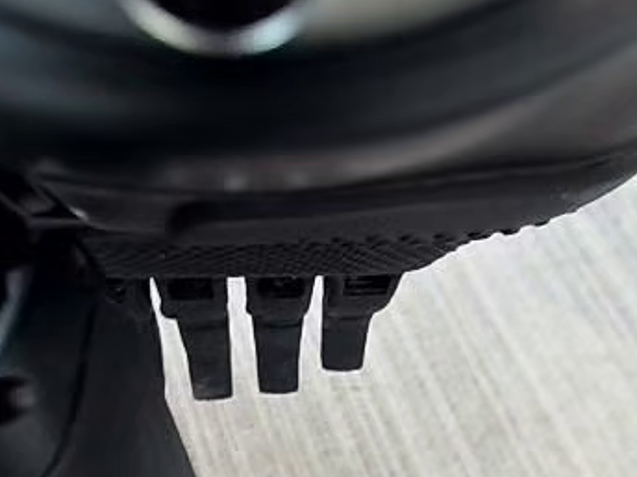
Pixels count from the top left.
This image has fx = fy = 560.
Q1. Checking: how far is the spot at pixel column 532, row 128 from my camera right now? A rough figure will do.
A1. about 65 millimetres

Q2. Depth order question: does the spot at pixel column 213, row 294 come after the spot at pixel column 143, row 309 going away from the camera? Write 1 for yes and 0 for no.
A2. 1

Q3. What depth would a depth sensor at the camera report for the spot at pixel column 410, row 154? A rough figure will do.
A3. about 64 millimetres

